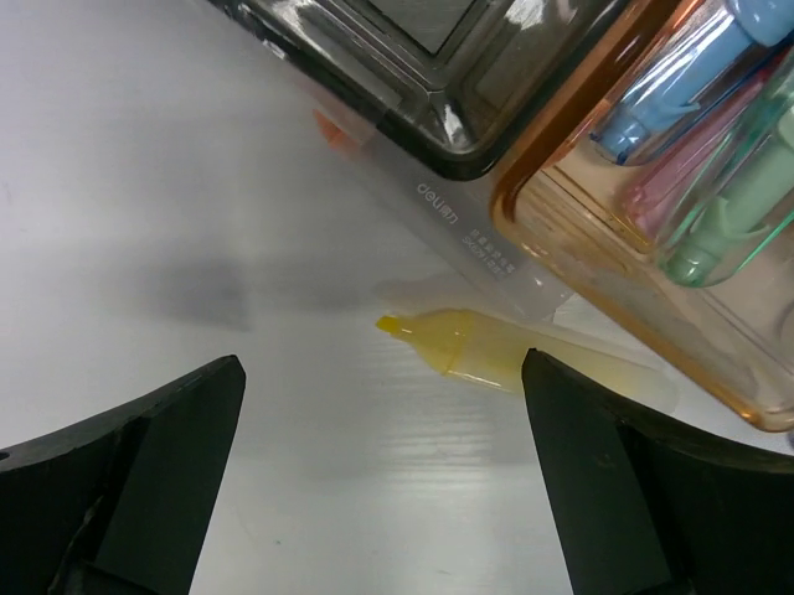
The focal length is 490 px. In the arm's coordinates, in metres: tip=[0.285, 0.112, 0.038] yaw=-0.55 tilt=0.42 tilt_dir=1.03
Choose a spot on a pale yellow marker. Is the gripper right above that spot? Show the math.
Pale yellow marker: at (469, 346)
Where the gripper would land: (384, 334)
Gap right in the picture ≈ 0.028 m
Gap up in the picture ≈ 0.000 m
Picture right, in the arm's axes = (cos(yaw), sin(yaw)) = (cos(-0.55), sin(-0.55)) = (0.853, -0.523)
Picture up, in the arm's axes = (-sin(yaw), cos(yaw)) = (0.523, 0.853)
Move = gap right × picture right + gap up × picture up = 0.028 × (0.853, -0.523) + 0.000 × (0.523, 0.853) = (0.024, -0.015) m
New position = tip + move = (0.285, 0.112) + (0.024, -0.015) = (0.309, 0.097) m
Distance to move = √(0.024² + (-0.015)²) = 0.028 m
Lined up (within 0.02 m)? 0.028 ≥ 0.02, so no
